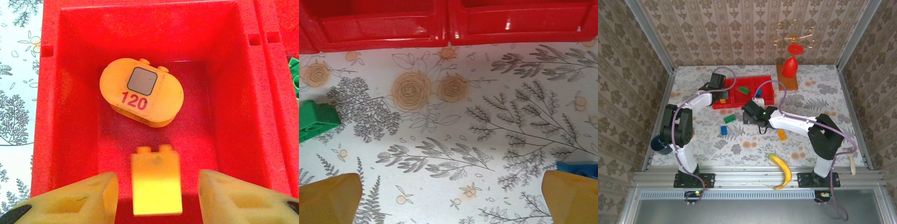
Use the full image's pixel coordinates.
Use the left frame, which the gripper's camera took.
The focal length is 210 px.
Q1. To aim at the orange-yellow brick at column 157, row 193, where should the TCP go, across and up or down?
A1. Left 0 millimetres, down 29 millimetres

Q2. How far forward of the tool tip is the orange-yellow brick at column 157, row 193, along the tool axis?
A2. Around 19 millimetres

